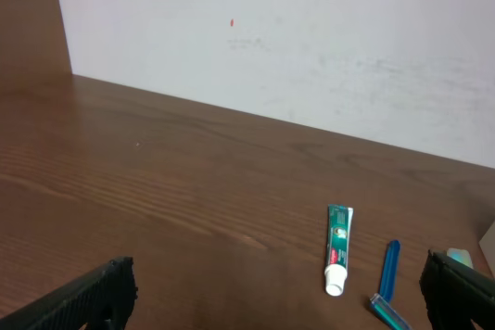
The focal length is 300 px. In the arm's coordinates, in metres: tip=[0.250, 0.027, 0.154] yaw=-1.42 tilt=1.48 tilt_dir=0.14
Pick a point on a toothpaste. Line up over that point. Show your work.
Toothpaste: at (339, 212)
Where the gripper would land: below the picture
Offset right in the picture ≈ 0.110 m
Offset up in the picture ≈ 0.224 m
Picture right, in the arm's axes = (cos(yaw), sin(yaw)) = (cos(-1.42), sin(-1.42)) = (0.150, -0.989)
Picture up, in the arm's axes = (-sin(yaw), cos(yaw)) = (0.989, 0.150)
Move = offset right × picture right + offset up × picture up = 0.110 × (0.150, -0.989) + 0.224 × (0.989, 0.150) = (0.238, -0.075) m
Goal = tip + move = (0.250, 0.027) + (0.238, -0.075) = (0.488, -0.048) m
Distance to move = √(0.238² + (-0.075)²) = 0.250 m
Lined up before the move (within 0.02 m)? 0.250 ≥ 0.02, so no
